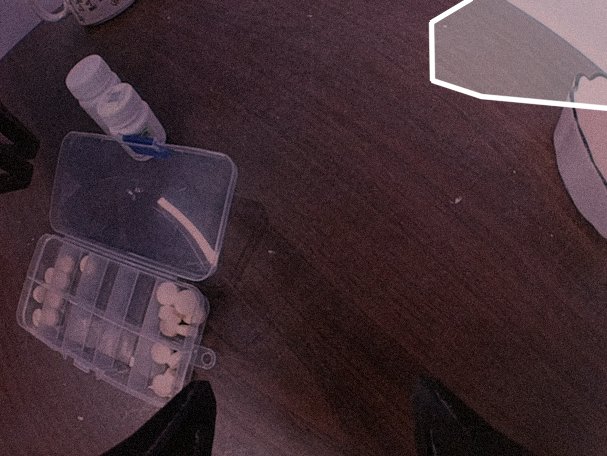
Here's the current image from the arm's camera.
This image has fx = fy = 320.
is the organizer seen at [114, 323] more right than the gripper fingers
no
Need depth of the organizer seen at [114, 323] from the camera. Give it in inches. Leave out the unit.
6.1
